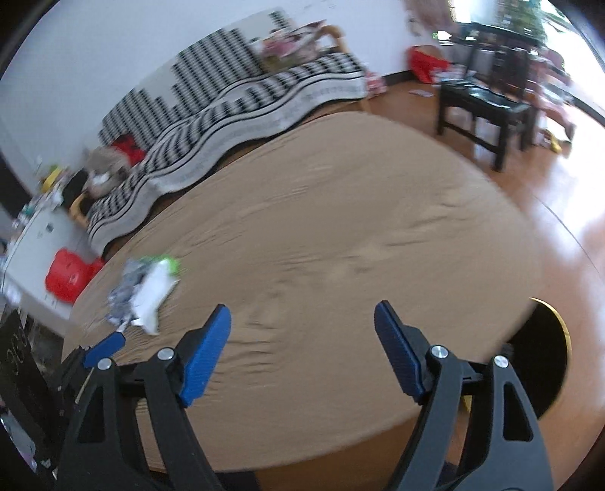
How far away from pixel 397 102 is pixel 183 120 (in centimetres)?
139.7

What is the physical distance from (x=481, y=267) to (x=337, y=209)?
0.595 ft

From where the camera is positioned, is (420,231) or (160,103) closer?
(420,231)

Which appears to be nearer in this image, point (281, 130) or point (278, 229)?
point (278, 229)

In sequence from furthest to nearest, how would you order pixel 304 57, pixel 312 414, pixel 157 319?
pixel 304 57
pixel 157 319
pixel 312 414

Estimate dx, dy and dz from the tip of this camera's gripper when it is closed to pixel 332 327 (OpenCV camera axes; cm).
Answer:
(2.5, 3.6, 7.0)

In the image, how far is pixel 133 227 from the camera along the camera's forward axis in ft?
3.007

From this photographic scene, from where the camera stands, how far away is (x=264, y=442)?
5.97 inches

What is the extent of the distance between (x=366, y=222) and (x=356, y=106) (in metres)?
0.954

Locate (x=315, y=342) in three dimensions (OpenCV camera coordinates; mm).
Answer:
(11, 86, 197)

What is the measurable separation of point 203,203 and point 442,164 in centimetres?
42.4

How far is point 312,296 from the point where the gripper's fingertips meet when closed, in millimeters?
98

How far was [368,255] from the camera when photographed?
0.749 ft

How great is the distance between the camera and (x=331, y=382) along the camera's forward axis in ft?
0.558

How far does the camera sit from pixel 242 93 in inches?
33.47

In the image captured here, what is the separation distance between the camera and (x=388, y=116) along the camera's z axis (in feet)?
3.927

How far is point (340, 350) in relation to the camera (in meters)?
0.185

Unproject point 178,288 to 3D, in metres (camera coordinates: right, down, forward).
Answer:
(-0.188, 0.062, 0.309)

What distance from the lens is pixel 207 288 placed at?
286mm

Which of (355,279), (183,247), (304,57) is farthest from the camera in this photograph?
(304,57)

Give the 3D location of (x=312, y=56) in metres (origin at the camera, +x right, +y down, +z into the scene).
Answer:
(0.042, -0.906, 0.823)

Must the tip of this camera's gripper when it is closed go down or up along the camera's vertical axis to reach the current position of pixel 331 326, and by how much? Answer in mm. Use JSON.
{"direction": "down", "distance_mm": 36}

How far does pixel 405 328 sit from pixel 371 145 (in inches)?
12.74

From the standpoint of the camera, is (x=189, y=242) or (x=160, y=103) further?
(x=160, y=103)

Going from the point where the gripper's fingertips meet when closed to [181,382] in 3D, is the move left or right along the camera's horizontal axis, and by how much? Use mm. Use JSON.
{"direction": "left", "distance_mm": 43}

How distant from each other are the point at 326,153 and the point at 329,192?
0.335 feet

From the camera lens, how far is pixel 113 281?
428 mm
